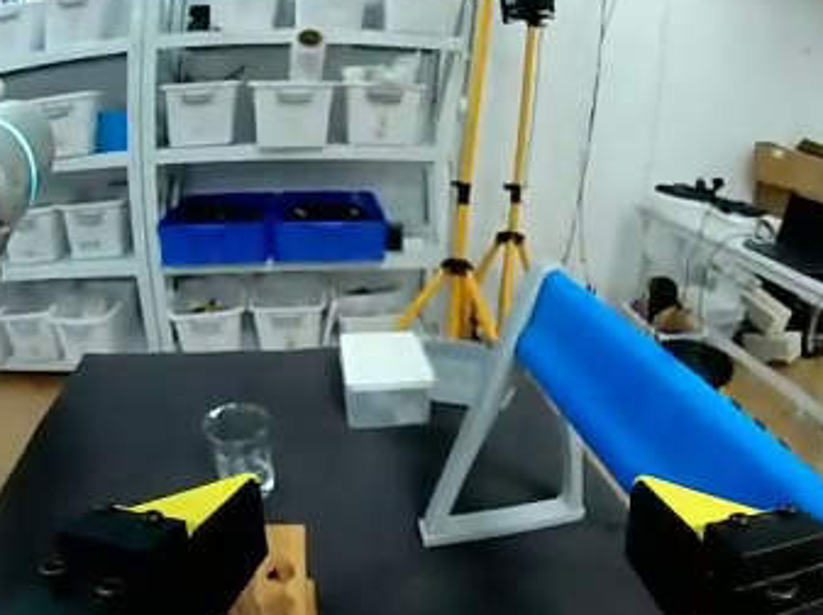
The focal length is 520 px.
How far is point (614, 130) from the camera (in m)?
2.527
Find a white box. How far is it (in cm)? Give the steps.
Location: (387, 377)
Edge pixels: (345, 383), (432, 375)
Apparent size = sqrt((432 - 345)^2 + (383 - 375)^2) = 87 px
Actual size ≈ 10.4 cm
Distance = focal length * actual size / apparent size = 520 * 10.4 / 87 = 62.2 cm
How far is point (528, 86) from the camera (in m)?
1.918
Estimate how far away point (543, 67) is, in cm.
230.5
